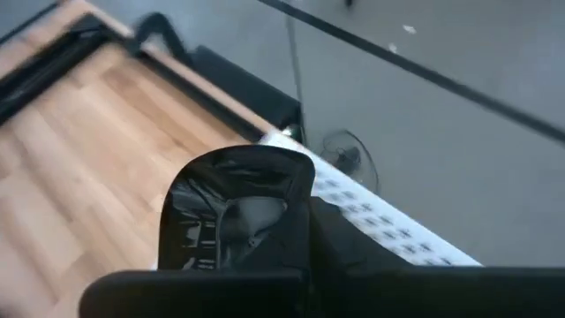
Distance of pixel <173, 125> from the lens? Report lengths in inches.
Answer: 17.5
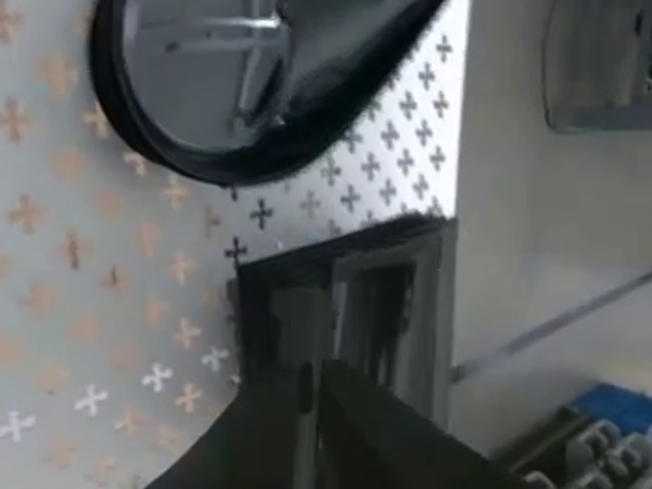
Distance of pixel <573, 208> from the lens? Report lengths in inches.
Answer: 101.2
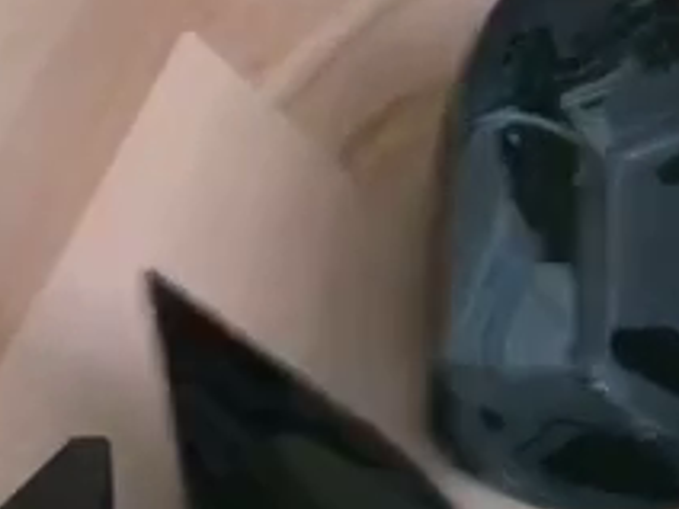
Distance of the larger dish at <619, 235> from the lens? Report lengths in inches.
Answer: 6.7
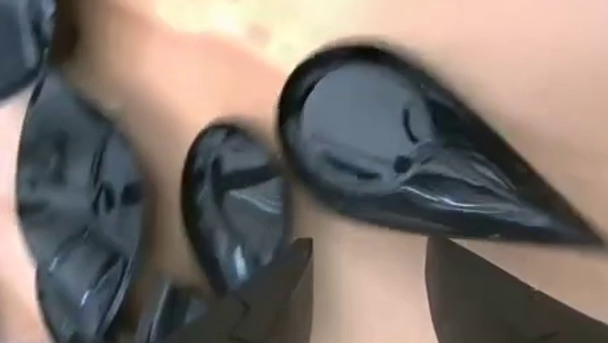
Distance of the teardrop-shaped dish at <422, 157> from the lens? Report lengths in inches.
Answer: 4.5
